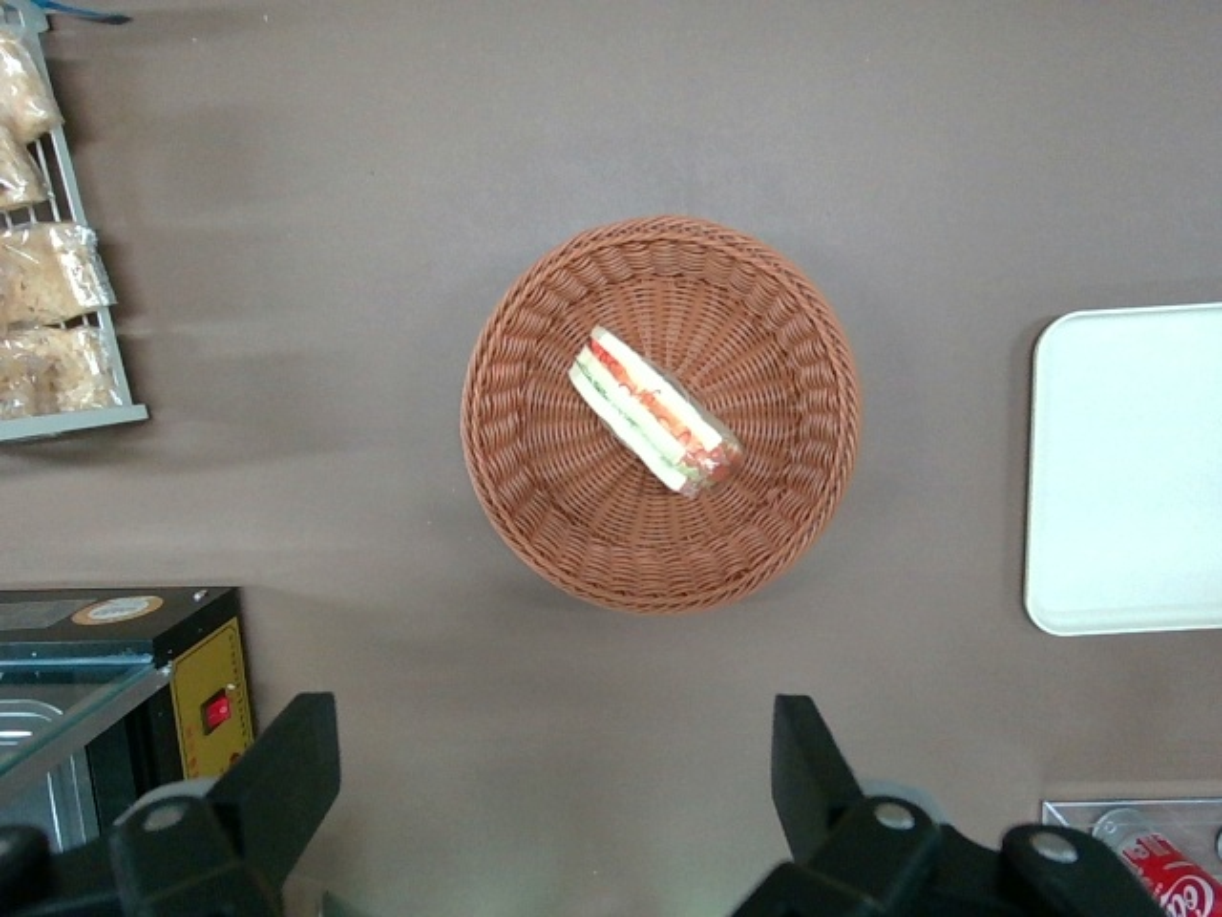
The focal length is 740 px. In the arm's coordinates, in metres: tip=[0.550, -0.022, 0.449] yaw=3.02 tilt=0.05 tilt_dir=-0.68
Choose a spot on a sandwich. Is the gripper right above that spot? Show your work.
Sandwich: at (657, 409)
Going straight down, the gripper lands at: (619, 456)
Error right in the image ~ 0.029 m
Error up in the image ~ 0.043 m
Image right, in the arm's axes = (cos(yaw), sin(yaw)) = (cos(3.02), sin(3.02)) = (-0.993, 0.121)
Image up, in the arm's axes = (-sin(yaw), cos(yaw)) = (-0.121, -0.993)
Move = error right * image right + error up * image up = 0.029 * (-0.993, 0.121) + 0.043 * (-0.121, -0.993) = (-0.034, -0.039) m
Goal = tip + move = (0.550, -0.022) + (-0.034, -0.039) = (0.516, -0.061) m
Distance to move = sqrt((-0.034)**2 + (-0.039)**2) = 0.052 m
Lined up (within 0.02 m)? 0.052 >= 0.02, so no
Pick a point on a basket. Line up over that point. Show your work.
Basket: at (510, 459)
Going straight down, the gripper lands at: (619, 456)
Error right in the image ~ -0.084 m
Error up in the image ~ 0.001 m
Image right, in the arm's axes = (cos(yaw), sin(yaw)) = (cos(3.02), sin(3.02)) = (-0.993, 0.121)
Image up, in the arm's axes = (-sin(yaw), cos(yaw)) = (-0.121, -0.993)
Move = error right * image right + error up * image up = -0.084 * (-0.993, 0.121) + 0.001 * (-0.121, -0.993) = (0.083, -0.011) m
Goal = tip + move = (0.550, -0.022) + (0.083, -0.011) = (0.633, -0.033) m
Distance to move = sqrt(0.083**2 + (-0.011)**2) = 0.084 m
Already lined up (within 0.02 m)? 0.084 >= 0.02, so no
